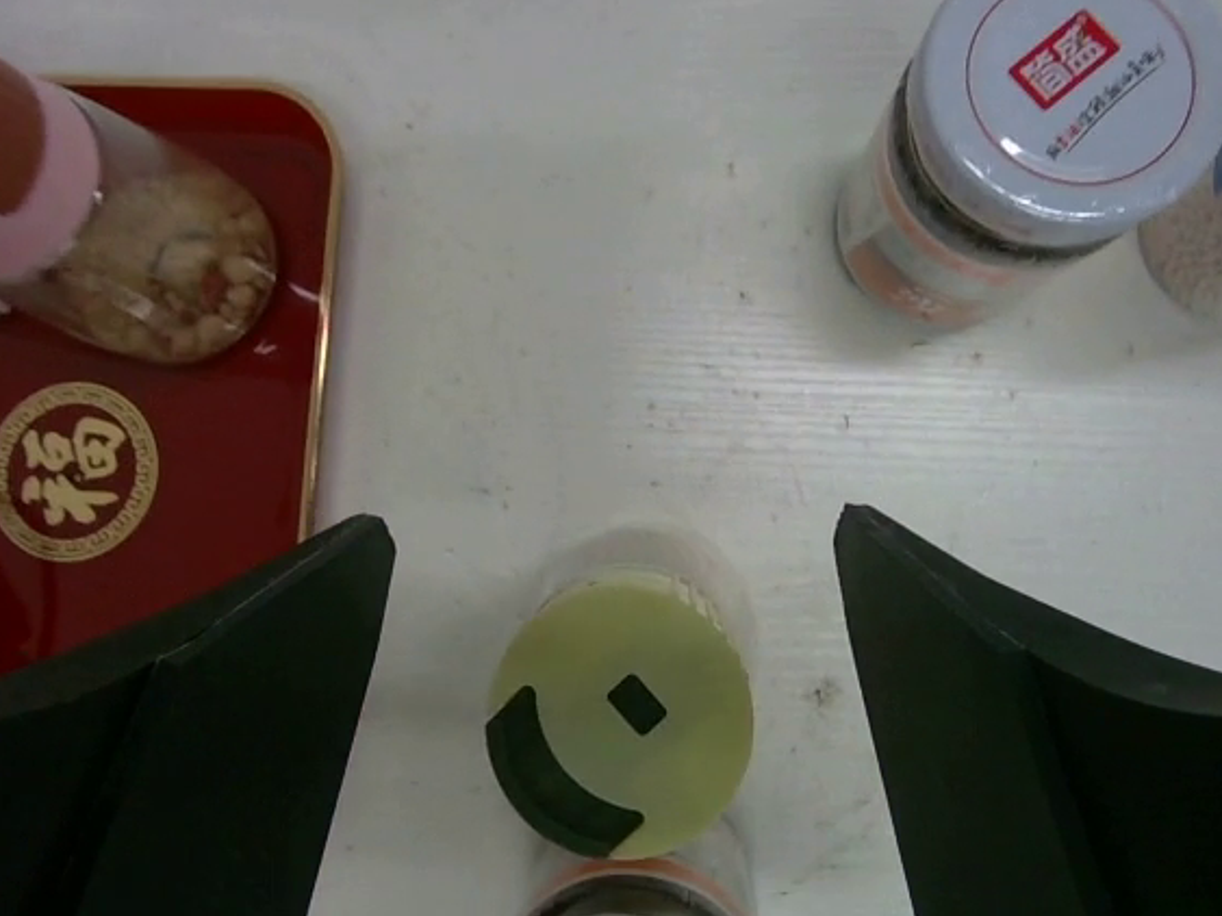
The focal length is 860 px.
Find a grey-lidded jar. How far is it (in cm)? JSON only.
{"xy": [1062, 103], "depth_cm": 16.6}
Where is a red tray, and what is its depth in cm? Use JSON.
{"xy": [51, 569], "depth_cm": 26.1}
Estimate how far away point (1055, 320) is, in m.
0.26
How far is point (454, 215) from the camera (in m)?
0.27
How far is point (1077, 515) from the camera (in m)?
0.25
